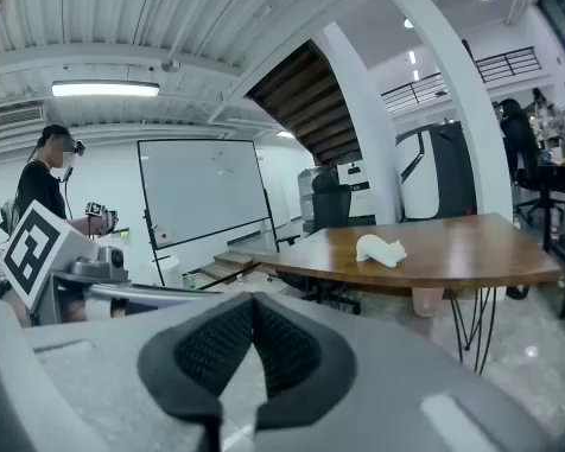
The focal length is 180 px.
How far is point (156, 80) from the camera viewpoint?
4.887 feet

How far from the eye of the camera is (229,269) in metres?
2.755

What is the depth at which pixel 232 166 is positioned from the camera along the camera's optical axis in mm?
1628

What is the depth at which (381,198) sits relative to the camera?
1555 millimetres

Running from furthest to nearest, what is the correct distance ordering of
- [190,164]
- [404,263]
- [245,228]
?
[245,228] → [190,164] → [404,263]

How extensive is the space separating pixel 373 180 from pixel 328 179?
1.573 feet

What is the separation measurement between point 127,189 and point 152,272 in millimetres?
1413

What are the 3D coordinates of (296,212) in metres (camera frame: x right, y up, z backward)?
(0.395, 0.368, -5.130)

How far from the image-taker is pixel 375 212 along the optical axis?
1.618m

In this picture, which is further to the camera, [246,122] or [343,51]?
[246,122]

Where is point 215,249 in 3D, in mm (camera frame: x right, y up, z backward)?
(-1262, -473, -3257)

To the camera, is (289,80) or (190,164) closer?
(190,164)

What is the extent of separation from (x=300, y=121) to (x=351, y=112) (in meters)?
1.490

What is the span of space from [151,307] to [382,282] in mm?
541

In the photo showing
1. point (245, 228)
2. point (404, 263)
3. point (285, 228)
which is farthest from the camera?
point (285, 228)

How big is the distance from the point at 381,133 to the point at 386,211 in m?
1.161

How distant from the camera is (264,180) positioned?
13.878ft

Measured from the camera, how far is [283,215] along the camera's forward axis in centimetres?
476.6

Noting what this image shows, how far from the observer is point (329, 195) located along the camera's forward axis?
1.515m

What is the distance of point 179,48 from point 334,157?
3180 millimetres

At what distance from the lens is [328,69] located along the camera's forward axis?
1854 millimetres

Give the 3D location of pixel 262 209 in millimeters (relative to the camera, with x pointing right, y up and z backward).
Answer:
(-208, 177, -1905)

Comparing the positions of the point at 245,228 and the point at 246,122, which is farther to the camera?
the point at 245,228
